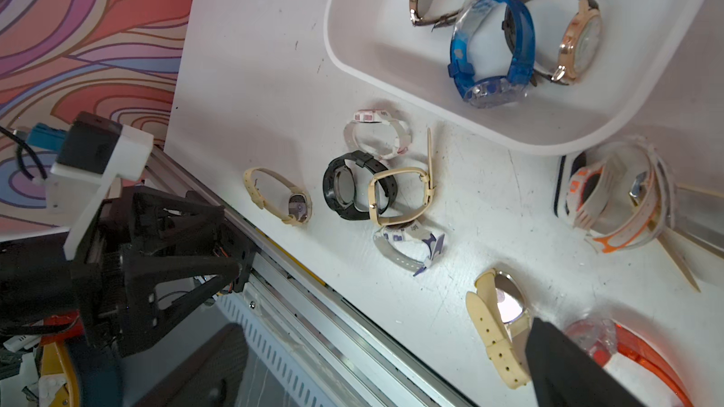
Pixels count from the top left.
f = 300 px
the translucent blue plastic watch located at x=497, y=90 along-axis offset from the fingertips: 0.161 m.
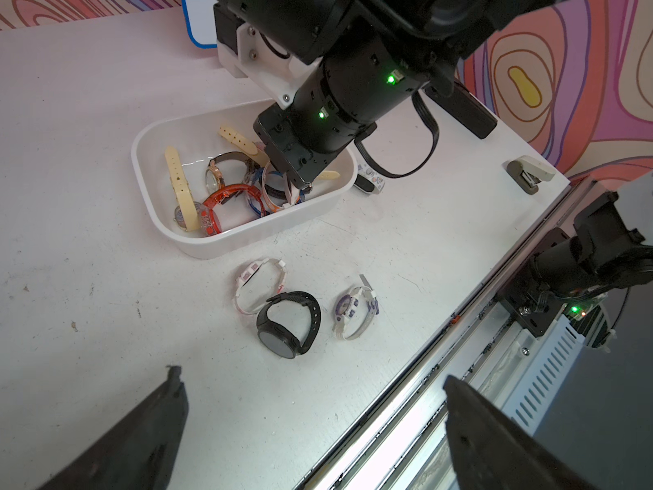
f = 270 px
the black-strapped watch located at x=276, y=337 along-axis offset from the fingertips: 0.128 m.
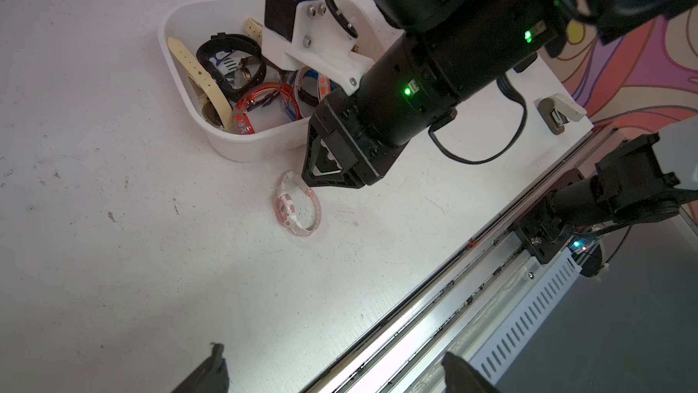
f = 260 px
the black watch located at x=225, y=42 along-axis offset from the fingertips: 0.290 m.
